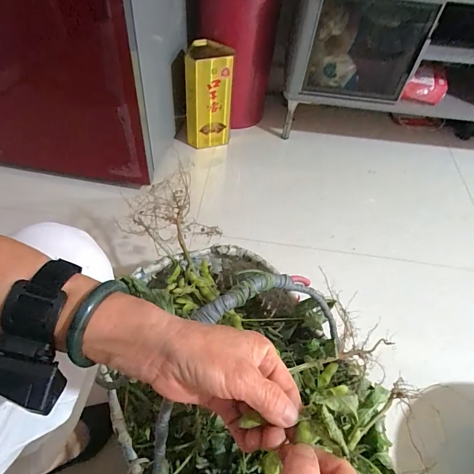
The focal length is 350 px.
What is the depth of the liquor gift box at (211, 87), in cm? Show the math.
Opposite edges: (207, 39), (207, 148)
Actual size ≈ 33.6 cm
Size in the image = 148 - 39 = 109 px
Depth = focal length × actual size / size in the image = 350 × 33.6 / 109 = 107.9 cm
